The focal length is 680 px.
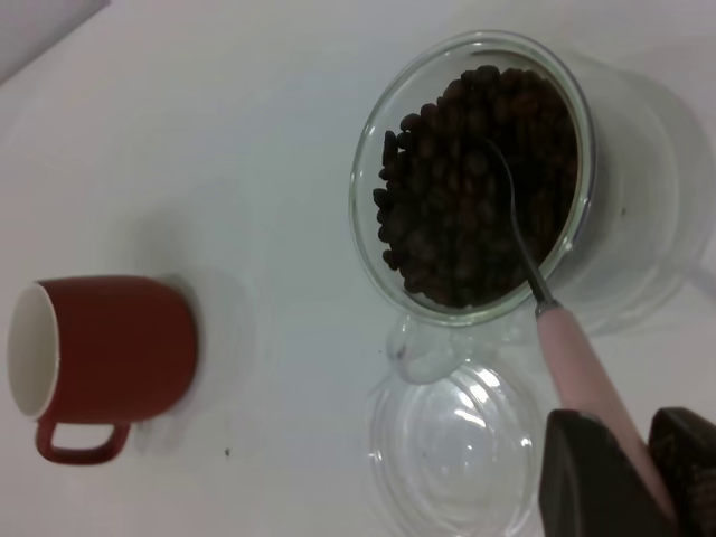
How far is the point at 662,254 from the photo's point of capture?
0.784 feet

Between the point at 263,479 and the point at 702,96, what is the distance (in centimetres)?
28.2

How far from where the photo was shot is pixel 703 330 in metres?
0.228

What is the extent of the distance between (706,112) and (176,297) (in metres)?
0.315

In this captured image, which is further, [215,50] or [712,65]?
[215,50]

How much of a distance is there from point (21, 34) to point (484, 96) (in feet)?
1.761

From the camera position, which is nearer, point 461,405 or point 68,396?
point 461,405

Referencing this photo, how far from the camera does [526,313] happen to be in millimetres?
273

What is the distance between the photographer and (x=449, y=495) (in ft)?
0.964

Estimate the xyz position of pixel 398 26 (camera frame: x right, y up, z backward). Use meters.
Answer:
(0.023, 0.121, -0.332)

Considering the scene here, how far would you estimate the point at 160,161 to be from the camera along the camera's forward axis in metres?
0.476

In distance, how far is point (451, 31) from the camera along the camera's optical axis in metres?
0.311

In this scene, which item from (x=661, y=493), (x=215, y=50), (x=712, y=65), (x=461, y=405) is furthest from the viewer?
(x=215, y=50)

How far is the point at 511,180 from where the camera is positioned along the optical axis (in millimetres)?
205

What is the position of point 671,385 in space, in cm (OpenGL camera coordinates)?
(10.9, -3.8, -23.4)

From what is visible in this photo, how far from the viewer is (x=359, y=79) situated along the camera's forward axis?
348mm

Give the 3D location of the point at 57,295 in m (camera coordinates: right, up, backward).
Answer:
(-0.163, -0.011, -0.380)

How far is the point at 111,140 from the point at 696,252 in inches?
17.01

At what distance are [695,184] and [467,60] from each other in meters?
0.091

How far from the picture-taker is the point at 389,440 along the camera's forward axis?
318mm

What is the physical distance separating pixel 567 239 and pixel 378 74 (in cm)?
18.0

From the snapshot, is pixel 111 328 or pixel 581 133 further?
pixel 111 328

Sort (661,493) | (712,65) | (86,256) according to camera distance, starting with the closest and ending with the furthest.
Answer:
(661,493), (712,65), (86,256)
